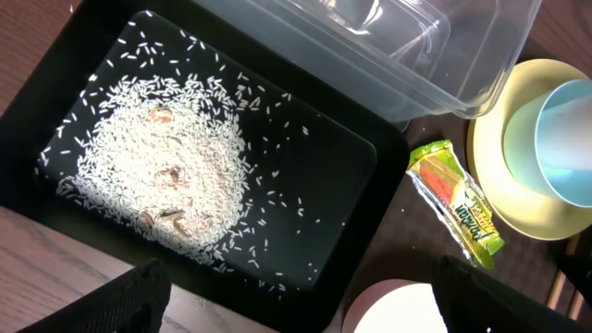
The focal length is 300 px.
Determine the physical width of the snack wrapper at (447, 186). Somewhere near 0.051 m.
